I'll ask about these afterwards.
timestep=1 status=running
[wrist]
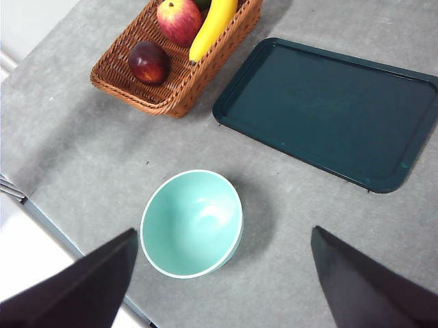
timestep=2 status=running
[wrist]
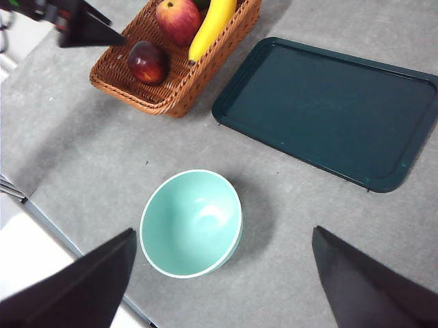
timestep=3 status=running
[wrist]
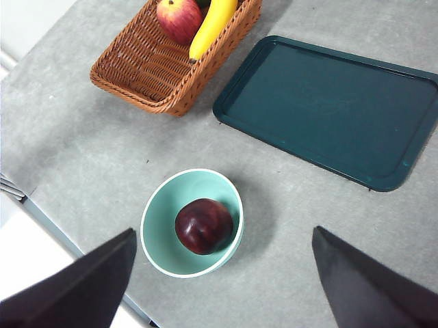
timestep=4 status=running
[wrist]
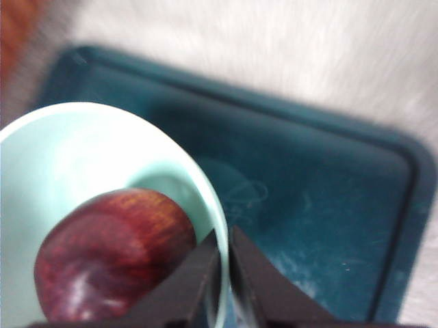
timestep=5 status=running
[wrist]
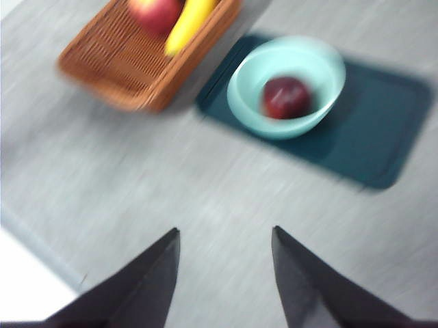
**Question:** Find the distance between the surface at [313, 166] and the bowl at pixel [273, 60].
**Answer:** 14.2 centimeters

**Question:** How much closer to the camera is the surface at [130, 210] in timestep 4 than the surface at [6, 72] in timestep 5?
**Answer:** 45.1 centimeters

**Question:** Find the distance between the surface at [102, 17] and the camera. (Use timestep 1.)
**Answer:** 68.3 centimeters

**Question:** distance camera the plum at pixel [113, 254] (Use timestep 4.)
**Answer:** 10.4 centimeters

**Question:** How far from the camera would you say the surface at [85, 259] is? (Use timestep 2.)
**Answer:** 9.5 centimeters

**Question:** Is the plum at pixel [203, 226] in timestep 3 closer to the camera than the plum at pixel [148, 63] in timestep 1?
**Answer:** Yep

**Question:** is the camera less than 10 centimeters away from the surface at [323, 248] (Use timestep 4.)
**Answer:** Nope

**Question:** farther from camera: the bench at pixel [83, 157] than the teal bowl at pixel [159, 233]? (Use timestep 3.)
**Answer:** Yep

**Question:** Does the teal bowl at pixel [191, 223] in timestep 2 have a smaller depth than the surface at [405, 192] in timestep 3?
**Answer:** Nope

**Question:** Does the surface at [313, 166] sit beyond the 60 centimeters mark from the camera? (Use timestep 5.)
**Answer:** Nope

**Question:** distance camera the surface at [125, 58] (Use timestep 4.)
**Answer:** 21.7 centimeters

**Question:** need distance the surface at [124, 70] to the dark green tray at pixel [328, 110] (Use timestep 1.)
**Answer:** 34.5 centimeters

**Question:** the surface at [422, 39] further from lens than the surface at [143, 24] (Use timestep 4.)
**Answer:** Nope

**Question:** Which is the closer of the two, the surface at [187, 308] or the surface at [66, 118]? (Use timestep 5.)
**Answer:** The surface at [187, 308]

